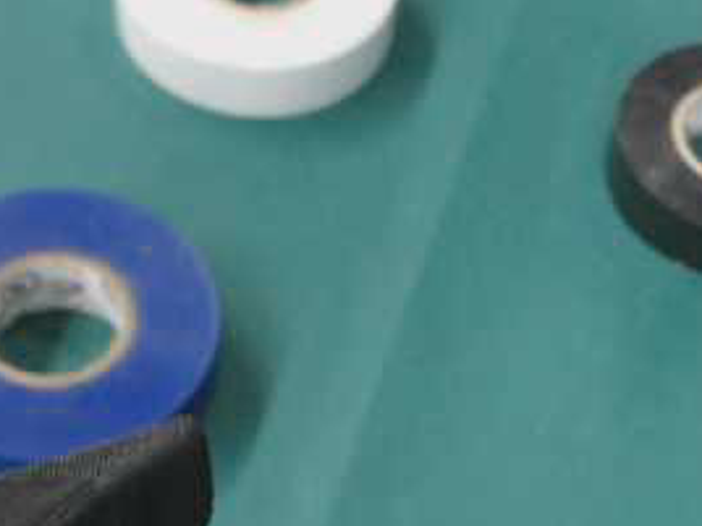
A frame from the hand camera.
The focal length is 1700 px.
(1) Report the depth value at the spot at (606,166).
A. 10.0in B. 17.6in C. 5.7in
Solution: B
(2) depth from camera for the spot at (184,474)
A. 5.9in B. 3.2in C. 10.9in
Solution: A
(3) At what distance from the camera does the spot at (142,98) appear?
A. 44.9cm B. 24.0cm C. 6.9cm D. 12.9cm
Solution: A
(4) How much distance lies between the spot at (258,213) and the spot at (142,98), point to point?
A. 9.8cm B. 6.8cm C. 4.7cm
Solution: C
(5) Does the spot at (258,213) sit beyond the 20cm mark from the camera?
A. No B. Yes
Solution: B
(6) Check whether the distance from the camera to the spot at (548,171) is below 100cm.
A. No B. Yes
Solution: B
